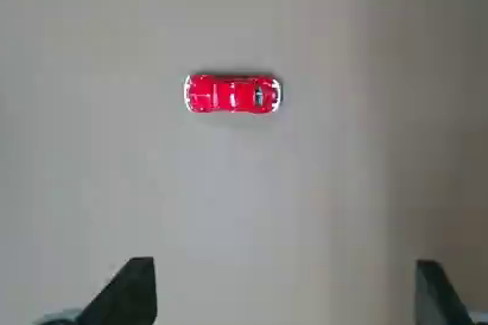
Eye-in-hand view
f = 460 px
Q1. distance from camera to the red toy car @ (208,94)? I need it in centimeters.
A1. 55.5

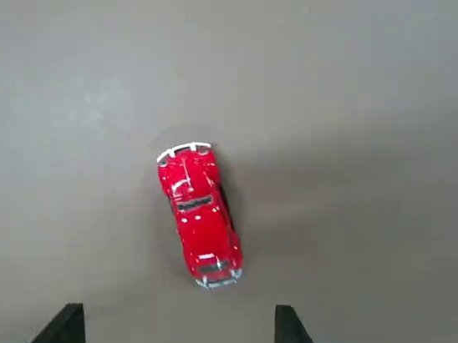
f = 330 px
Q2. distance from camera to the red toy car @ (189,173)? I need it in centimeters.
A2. 23.8

